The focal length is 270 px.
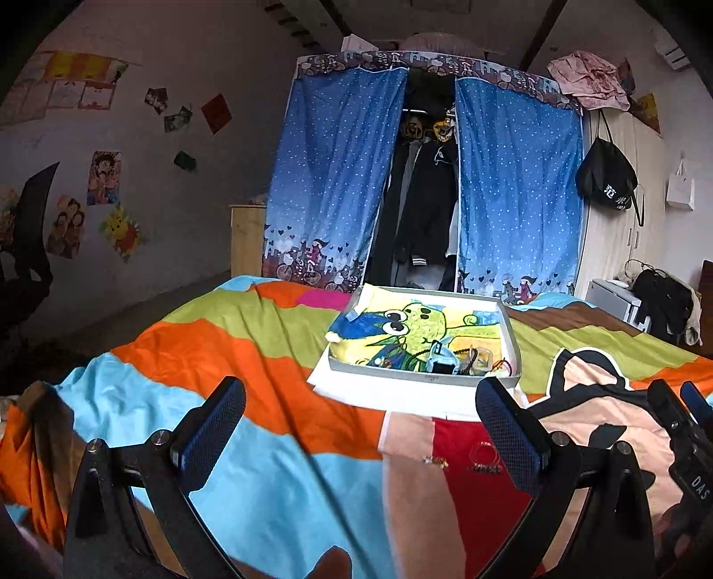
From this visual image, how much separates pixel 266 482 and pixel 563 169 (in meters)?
1.517

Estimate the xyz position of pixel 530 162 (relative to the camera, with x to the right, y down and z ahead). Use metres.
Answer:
(0.816, -0.649, 0.983)

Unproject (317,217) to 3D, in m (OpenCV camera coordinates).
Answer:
(-0.204, -0.414, 1.322)

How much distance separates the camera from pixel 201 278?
88.27 inches

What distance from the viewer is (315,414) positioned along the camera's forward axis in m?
0.379

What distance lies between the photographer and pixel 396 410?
41.5cm

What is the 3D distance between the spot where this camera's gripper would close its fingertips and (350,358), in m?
0.385

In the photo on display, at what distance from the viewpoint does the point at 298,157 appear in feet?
4.160

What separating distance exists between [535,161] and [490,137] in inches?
9.80

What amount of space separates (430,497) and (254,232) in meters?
1.680

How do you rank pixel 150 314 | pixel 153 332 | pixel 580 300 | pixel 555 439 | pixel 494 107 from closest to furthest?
pixel 555 439, pixel 153 332, pixel 580 300, pixel 494 107, pixel 150 314

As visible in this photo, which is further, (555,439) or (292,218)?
(292,218)

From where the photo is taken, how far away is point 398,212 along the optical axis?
1231 millimetres

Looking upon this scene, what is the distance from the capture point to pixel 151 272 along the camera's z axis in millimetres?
1685

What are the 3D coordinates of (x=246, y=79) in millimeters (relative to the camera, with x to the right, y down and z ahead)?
(-1169, -2310, 1975)

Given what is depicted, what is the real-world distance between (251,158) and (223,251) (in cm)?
104.0

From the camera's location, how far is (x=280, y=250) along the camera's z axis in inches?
55.35

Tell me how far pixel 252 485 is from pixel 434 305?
0.533 metres

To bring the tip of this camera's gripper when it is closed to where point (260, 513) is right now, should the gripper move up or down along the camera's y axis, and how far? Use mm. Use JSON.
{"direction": "down", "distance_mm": 185}

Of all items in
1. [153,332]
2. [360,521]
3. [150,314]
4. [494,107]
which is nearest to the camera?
[360,521]

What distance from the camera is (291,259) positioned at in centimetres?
141.5

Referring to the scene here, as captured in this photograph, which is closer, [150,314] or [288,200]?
[288,200]

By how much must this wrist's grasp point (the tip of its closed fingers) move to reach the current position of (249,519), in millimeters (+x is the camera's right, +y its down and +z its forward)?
(-109, 186, 62)

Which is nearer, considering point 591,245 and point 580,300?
point 580,300

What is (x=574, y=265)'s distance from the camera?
1019mm

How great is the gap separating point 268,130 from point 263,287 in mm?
2702

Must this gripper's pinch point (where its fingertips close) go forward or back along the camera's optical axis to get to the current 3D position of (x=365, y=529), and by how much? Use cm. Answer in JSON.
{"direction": "forward", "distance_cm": 8.5}
